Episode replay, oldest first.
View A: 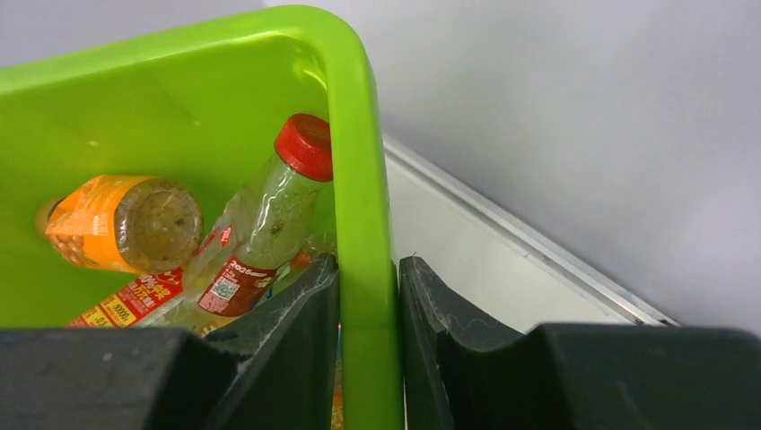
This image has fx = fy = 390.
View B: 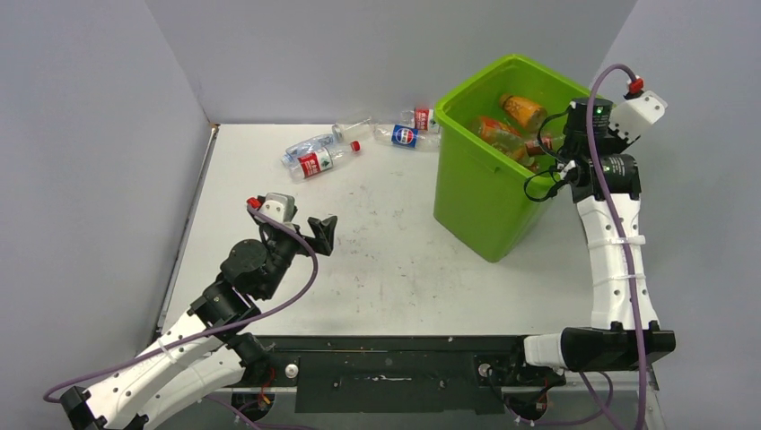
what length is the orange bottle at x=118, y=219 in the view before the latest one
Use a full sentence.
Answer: At full length, the orange bottle at x=118, y=219 in the view before the latest one measures close to 10.9cm.
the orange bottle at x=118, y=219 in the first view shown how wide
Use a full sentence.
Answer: The orange bottle at x=118, y=219 in the first view shown measures 5.8cm across.
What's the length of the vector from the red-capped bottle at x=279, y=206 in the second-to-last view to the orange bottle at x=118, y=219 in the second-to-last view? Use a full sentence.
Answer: Measured in 3D, the distance from the red-capped bottle at x=279, y=206 in the second-to-last view to the orange bottle at x=118, y=219 in the second-to-last view is 9.8cm.
